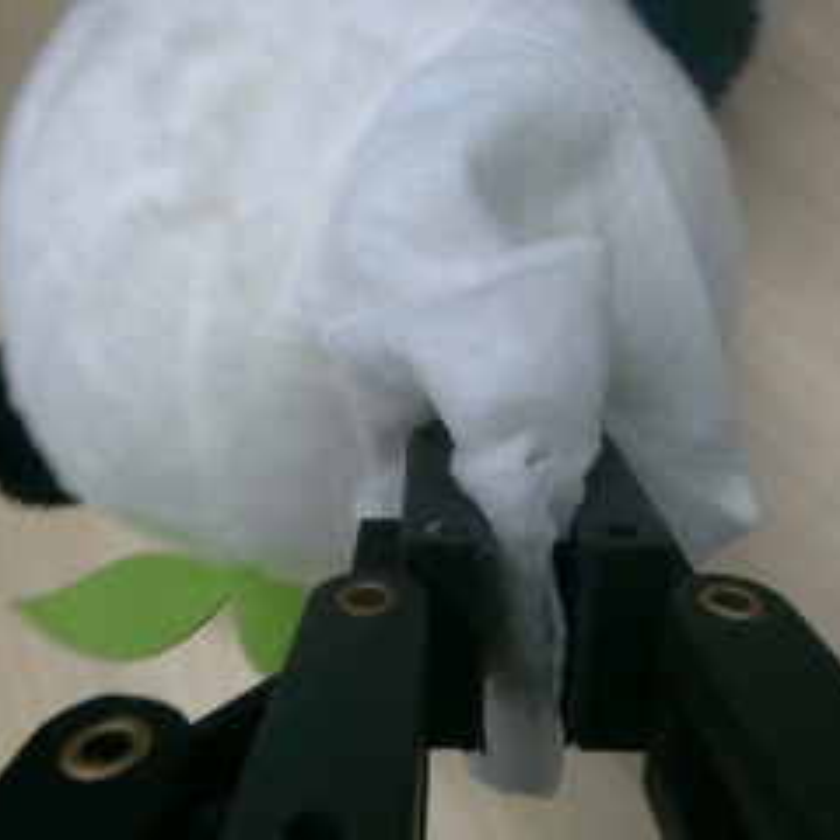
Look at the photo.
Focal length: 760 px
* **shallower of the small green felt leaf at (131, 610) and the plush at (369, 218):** plush
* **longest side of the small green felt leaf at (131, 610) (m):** 0.044
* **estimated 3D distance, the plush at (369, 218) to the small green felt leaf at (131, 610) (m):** 0.138
